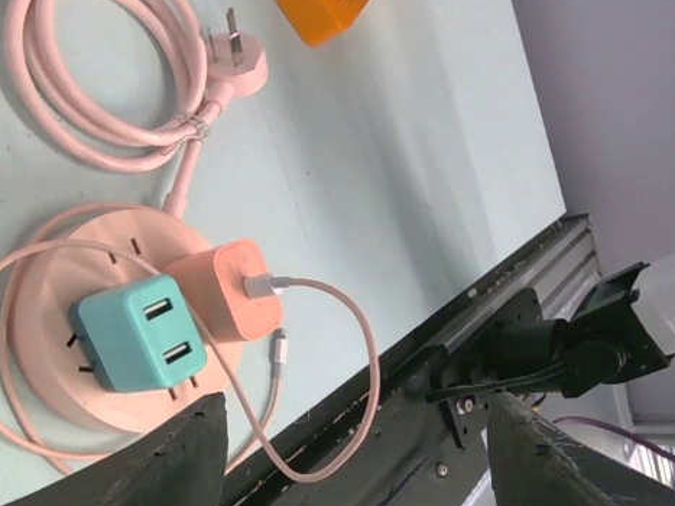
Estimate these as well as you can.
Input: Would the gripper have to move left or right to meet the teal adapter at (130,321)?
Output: That's left.
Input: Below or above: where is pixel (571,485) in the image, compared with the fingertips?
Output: In the image, pixel (571,485) is below the fingertips.
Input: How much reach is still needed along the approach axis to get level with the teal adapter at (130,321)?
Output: Something like 0.066 metres.
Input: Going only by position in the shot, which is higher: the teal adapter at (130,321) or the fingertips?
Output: In the shot, the teal adapter at (130,321) appears higher than the fingertips.
